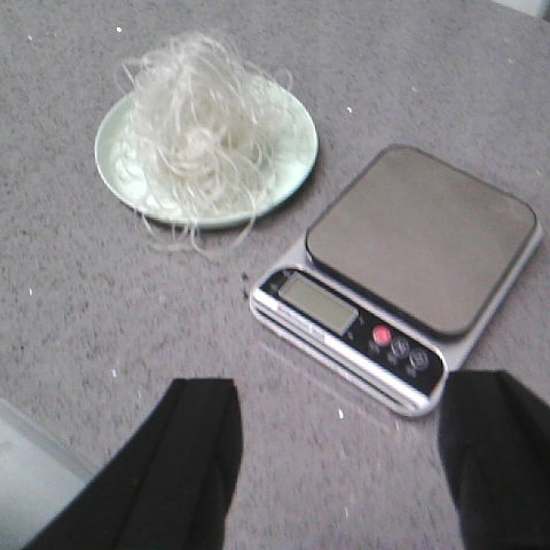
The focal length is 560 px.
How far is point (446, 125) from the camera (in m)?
0.538
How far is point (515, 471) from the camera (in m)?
0.088
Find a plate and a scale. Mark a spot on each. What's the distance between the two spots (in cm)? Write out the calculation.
Plate: at (297, 146), depth ≈ 49.5 cm
Scale: at (391, 287), depth ≈ 38.8 cm
Gap in the image plane ≈ 13.8 cm
Depth gap = 49.5 − 38.8 = 10.7 cm
Total distance = √(gap in the image plane² + depth gap²) = √(13.8² + 10.7²) = 17.5 cm
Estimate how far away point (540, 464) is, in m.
0.090
